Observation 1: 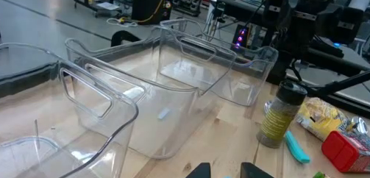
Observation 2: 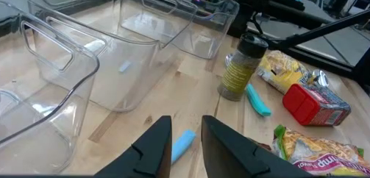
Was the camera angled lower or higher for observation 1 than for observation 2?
higher
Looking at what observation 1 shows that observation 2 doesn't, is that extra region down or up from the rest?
up
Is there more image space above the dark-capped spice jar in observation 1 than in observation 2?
yes
